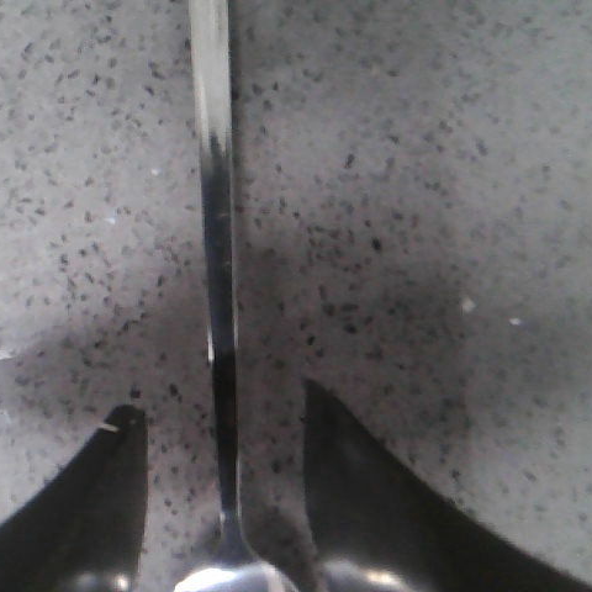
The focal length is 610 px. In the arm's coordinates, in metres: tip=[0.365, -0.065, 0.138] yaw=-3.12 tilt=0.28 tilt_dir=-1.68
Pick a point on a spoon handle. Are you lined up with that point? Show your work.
Spoon handle: pixel (204, 30)
Where the gripper would land: (227, 404)
Gap right in the image ≈ -0.003 m
Gap up in the image ≈ 0.087 m
Image right, in the arm's axes = (cos(yaw), sin(yaw)) = (cos(-3.12), sin(-3.12)) = (-1.000, -0.022)
Image up, in the arm's axes = (-sin(yaw), cos(yaw)) = (0.022, -1.000)
Move = gap right × image right + gap up × image up = -0.003 × (-1.000, -0.022) + 0.087 × (0.022, -1.000) = (0.005, -0.087) m
Target = tip + move = (0.365, -0.065) + (0.005, -0.087) = (0.370, -0.152) m
Length of the move = √(0.005² + (-0.087)²) = 0.087 m
Lined up (within 0.02 m)? 0.087 ≥ 0.02, so no
